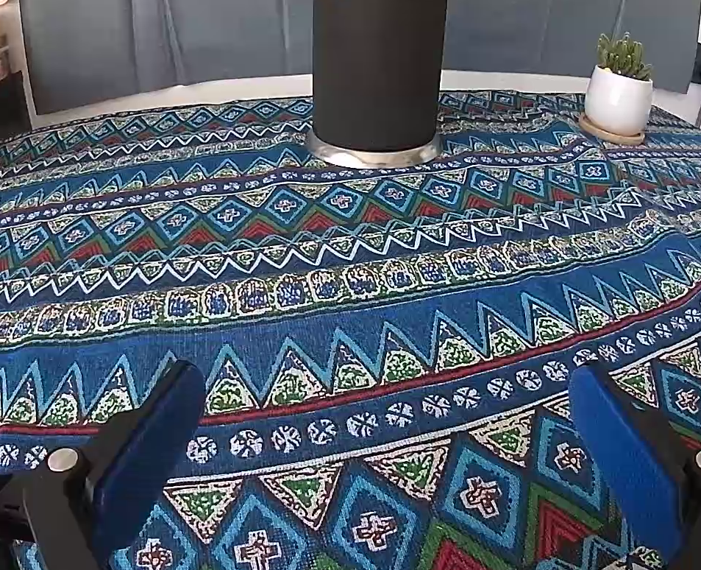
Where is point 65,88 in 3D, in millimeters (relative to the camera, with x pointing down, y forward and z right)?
(-262, 506, -413)

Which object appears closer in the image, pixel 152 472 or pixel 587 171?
pixel 152 472

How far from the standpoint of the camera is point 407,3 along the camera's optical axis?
27.0 centimetres

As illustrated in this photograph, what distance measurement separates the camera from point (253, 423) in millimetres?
163

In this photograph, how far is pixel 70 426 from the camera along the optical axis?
0.503 ft

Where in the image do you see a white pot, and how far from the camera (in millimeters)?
(618, 92), 388 millimeters

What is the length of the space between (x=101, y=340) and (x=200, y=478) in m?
0.090

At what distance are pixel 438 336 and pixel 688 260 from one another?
0.178 meters

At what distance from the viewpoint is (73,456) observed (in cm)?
6.9

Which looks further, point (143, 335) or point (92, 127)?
point (92, 127)

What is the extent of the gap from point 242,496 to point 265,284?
11.0 centimetres

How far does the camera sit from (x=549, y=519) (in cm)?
12.7

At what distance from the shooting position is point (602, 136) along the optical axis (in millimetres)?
417

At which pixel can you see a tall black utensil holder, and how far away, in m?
(378,51), 0.291 m

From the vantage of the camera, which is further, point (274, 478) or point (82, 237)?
point (82, 237)

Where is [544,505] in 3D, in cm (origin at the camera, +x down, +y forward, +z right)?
(7.7, 13.2, 6.4)

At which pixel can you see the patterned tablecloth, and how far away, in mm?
(312,288), 222 mm

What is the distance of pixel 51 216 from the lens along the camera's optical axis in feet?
0.925

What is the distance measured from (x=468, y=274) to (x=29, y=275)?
0.850 feet

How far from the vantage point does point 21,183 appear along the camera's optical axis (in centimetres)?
33.0
